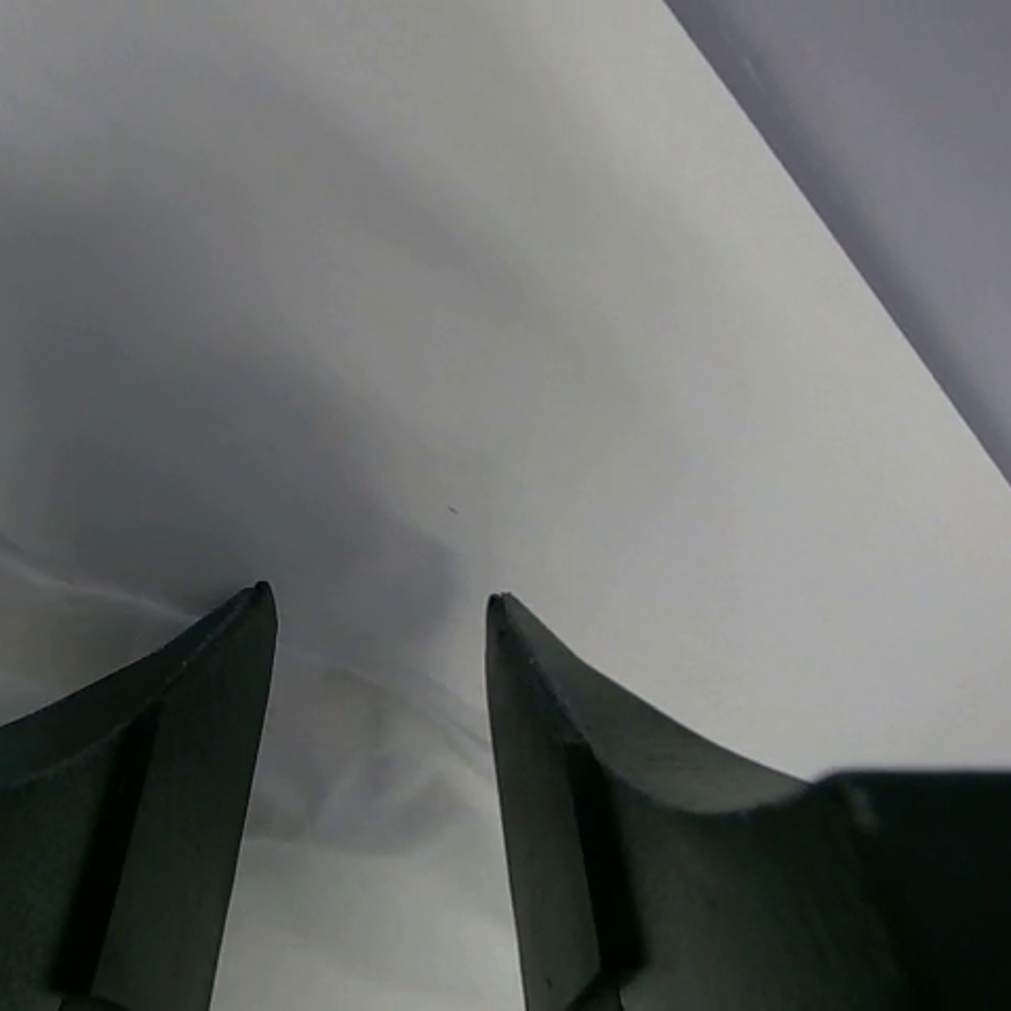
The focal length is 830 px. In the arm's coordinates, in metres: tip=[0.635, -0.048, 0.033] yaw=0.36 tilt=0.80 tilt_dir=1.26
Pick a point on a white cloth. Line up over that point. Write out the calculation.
White cloth: at (348, 780)
Going straight down, the gripper lands at: (344, 587)
Offset right in the image: about 0.001 m
Offset up in the image: about -0.044 m
Image right, in the arm's axes = (cos(yaw), sin(yaw)) = (cos(0.36), sin(0.36)) = (0.936, 0.352)
Image up, in the arm's axes = (-sin(yaw), cos(yaw)) = (-0.352, 0.936)
Move = offset right * image right + offset up * image up = 0.001 * (0.936, 0.352) + (-0.044) * (-0.352, 0.936) = (0.016, -0.041) m
Goal = tip + move = (0.635, -0.048) + (0.016, -0.041) = (0.651, -0.089) m
Length of the move = sqrt(0.016^2 + (-0.041)^2) = 0.044 m
Lined up to begin with (within 0.02 m)? 0.044 >= 0.02, so no
